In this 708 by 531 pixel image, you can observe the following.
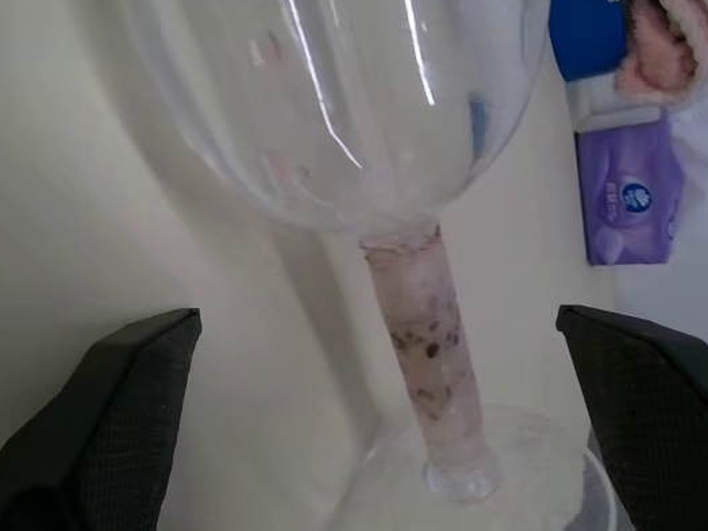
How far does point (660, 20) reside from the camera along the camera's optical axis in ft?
1.21

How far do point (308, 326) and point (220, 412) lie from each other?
3.4 centimetres

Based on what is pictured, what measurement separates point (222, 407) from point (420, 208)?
0.05 m

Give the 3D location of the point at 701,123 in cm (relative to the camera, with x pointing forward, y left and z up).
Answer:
(44.9, -28.6, 11.7)

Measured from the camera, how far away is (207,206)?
0.10m

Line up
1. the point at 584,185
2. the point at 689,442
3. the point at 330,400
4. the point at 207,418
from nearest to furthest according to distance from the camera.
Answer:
the point at 689,442, the point at 207,418, the point at 330,400, the point at 584,185

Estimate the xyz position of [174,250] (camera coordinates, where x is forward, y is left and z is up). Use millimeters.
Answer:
(97, 33, 3)

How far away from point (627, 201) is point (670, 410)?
43.4 cm

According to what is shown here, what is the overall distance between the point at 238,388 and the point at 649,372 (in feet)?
0.24

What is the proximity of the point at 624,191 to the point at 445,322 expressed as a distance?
0.40 metres

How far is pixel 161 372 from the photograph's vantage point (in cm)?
7.8

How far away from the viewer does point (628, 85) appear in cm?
40.3

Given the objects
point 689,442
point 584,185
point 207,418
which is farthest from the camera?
point 584,185

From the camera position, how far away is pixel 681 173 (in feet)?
1.50

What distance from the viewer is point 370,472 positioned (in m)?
0.15

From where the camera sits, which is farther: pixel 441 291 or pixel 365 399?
pixel 365 399

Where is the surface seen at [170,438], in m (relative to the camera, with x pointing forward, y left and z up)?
(0.081, 0.029, -0.027)

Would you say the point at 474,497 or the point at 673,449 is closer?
the point at 673,449

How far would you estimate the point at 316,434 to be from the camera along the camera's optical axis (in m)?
0.13

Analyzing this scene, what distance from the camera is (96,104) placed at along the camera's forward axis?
8.5 cm

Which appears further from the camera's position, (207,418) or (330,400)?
(330,400)

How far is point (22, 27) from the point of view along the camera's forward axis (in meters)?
0.07

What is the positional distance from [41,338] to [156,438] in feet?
0.07
